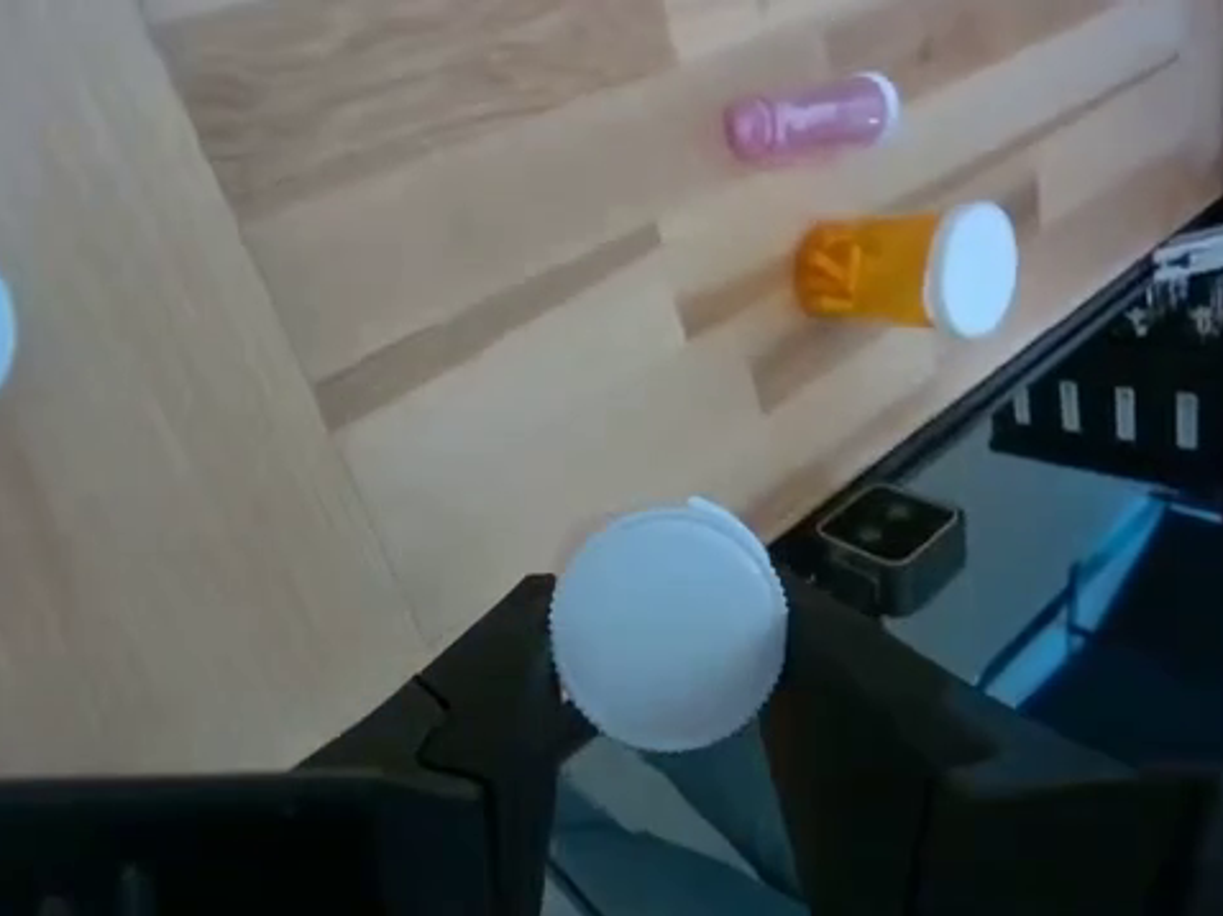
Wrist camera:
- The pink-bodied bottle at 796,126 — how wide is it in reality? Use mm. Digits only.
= 22
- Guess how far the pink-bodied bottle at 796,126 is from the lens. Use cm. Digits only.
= 29.6
